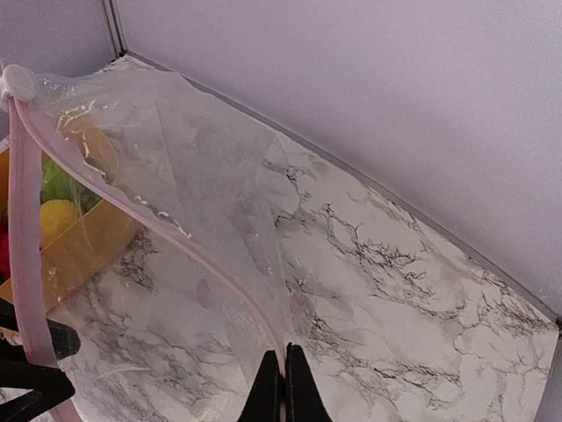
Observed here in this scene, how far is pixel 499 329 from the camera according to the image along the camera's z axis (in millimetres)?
330

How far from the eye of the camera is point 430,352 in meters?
0.318

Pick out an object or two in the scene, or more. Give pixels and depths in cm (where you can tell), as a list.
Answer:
- yellow bin (99, 249): 32.1 cm
- zipper strip (180, 236)

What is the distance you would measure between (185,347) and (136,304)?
0.082 meters

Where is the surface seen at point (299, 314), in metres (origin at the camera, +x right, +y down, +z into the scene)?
(0.030, 0.125, 0.342)

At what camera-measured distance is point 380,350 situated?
320 millimetres

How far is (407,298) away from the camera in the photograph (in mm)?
357

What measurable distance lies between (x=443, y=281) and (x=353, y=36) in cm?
34.9

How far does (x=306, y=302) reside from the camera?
0.350m

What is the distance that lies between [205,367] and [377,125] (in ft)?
1.259

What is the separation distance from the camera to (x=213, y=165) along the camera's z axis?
0.439 meters

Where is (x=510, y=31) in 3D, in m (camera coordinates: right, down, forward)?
(0.239, -0.178, 0.203)

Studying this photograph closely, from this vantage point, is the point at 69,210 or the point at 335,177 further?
the point at 335,177

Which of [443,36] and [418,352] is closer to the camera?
[443,36]

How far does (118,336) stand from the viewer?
0.309 metres

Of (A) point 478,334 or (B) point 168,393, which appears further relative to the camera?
(A) point 478,334

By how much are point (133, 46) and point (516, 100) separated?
0.822 m

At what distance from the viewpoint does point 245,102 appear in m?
0.548
